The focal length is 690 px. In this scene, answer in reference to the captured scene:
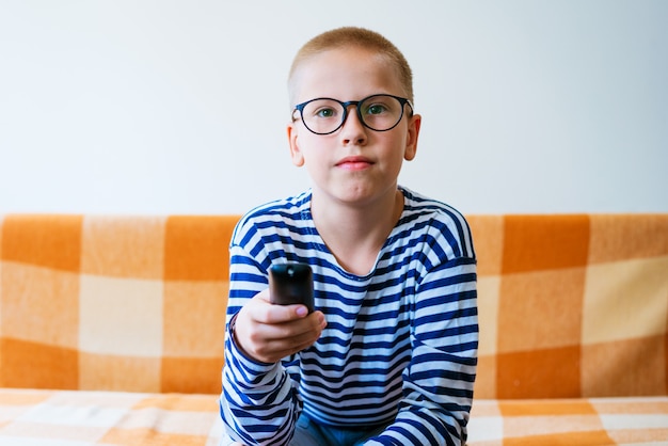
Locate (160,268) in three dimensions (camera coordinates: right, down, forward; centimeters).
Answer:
(-38, 10, 152)

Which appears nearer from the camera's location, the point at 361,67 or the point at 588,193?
the point at 361,67

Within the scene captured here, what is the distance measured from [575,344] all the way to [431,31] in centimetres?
77

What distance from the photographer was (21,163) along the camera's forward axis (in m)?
1.65

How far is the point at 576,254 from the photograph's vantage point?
151 centimetres

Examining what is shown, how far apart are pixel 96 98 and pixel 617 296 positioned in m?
1.27

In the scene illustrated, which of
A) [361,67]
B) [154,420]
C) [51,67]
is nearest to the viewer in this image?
[361,67]

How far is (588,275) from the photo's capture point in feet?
4.96

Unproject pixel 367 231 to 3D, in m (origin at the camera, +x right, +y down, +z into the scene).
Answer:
(0.05, 0.01, 0.97)

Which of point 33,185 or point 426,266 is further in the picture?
point 33,185

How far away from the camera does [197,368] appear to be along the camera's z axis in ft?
4.98

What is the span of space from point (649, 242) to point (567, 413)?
0.42 m

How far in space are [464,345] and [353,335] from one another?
0.16m

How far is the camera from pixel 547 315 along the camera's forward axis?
1504mm

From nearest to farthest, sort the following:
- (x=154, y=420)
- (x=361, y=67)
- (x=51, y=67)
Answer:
(x=361, y=67) < (x=154, y=420) < (x=51, y=67)

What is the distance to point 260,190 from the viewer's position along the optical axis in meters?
1.61

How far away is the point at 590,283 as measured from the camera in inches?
59.6

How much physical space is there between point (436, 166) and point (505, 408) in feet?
1.82

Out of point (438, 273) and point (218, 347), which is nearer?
point (438, 273)

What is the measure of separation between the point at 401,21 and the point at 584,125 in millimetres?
486

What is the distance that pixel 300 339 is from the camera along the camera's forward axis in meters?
0.76

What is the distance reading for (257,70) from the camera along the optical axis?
1.58 m

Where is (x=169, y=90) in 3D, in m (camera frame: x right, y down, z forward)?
(-0.38, -0.31, 1.59)
